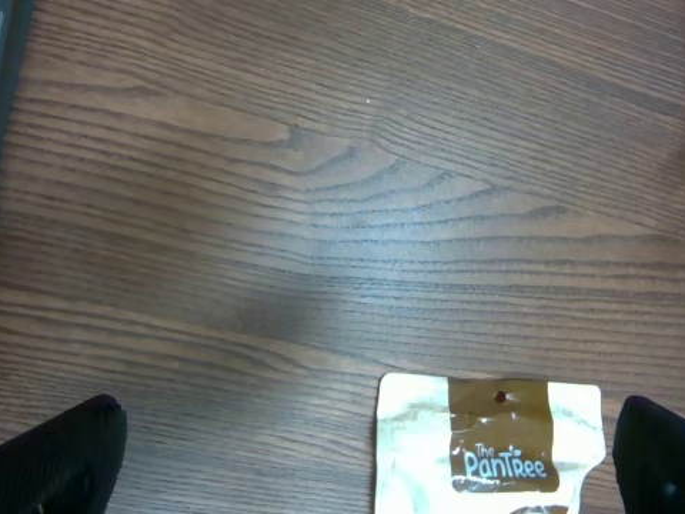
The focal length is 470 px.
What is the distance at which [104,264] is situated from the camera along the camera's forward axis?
0.255 metres

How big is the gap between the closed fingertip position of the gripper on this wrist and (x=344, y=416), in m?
0.192

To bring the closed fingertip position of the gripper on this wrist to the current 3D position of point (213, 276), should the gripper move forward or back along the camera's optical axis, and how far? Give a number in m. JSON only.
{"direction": "forward", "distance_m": 0.169}

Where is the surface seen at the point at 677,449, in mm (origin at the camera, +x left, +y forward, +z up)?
(-52, 69, -30)

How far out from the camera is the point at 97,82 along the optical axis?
254 mm

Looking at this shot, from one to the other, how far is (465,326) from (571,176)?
0.123m

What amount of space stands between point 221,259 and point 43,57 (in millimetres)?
140

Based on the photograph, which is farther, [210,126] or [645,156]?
[645,156]

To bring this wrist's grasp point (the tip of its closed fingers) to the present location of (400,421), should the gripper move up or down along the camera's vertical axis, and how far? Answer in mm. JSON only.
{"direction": "down", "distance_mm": 65}

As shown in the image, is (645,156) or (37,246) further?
(645,156)

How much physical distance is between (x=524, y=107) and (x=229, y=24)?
0.188 m

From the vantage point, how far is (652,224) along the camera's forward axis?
0.312 metres

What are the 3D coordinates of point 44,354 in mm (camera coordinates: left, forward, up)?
(157, 250, -52)

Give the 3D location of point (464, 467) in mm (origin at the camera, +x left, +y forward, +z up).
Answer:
(-72, 268, -124)

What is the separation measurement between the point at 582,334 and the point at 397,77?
0.681 ft

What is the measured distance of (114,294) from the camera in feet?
0.839

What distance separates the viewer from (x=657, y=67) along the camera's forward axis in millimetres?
312

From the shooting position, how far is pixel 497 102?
0.958 feet

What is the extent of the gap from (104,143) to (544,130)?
0.869 feet

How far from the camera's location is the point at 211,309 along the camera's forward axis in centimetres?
26.4

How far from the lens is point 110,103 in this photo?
10.03 inches

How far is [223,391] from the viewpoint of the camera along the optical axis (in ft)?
0.871

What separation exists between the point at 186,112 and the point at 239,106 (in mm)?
29

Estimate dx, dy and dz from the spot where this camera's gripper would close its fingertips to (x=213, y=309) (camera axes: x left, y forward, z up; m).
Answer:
(0.076, 0.169, 0.005)
